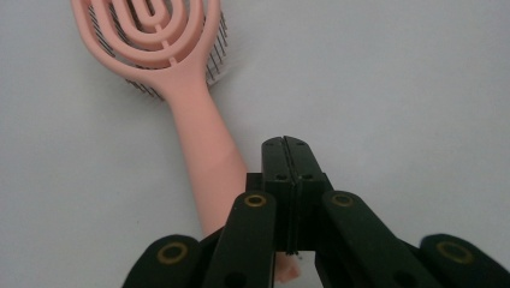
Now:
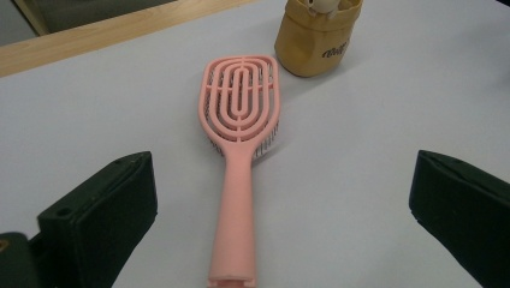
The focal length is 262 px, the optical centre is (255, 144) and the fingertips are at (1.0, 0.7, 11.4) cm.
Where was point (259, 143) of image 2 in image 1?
[206, 53]
